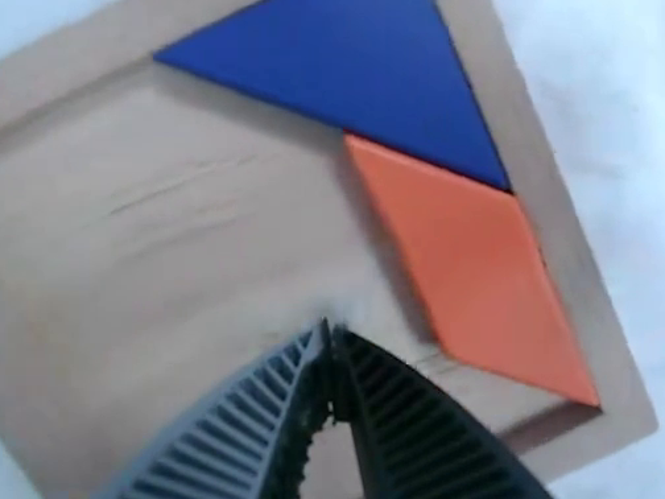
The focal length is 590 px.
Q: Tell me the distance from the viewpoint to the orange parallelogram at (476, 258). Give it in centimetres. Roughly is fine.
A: 12 centimetres
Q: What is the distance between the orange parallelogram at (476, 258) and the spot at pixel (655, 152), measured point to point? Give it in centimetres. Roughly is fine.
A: 4 centimetres
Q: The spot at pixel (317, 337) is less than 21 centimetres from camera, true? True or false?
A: true
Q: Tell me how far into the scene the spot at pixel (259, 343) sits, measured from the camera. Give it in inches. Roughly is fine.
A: 5 inches
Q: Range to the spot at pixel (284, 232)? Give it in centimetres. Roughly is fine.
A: 12 centimetres
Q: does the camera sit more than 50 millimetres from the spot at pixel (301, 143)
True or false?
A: true
